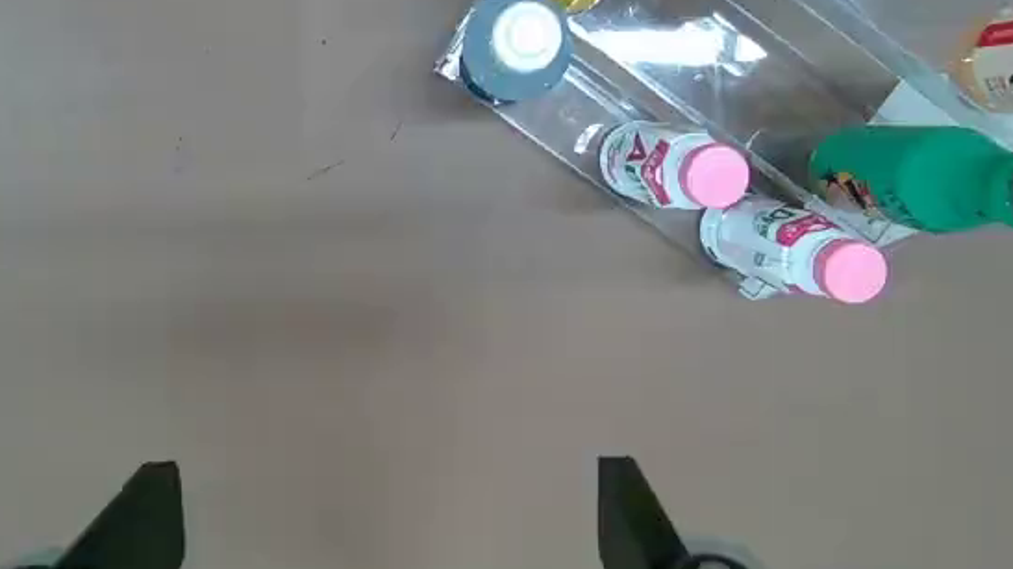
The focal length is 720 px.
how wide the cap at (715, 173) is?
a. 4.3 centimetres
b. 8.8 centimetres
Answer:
a. 4.3 centimetres
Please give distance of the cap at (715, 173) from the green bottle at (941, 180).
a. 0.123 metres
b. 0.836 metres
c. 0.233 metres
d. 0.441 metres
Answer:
a. 0.123 metres
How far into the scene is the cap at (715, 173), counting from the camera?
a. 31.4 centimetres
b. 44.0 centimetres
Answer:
b. 44.0 centimetres
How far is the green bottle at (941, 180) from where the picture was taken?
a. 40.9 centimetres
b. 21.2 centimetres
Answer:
a. 40.9 centimetres
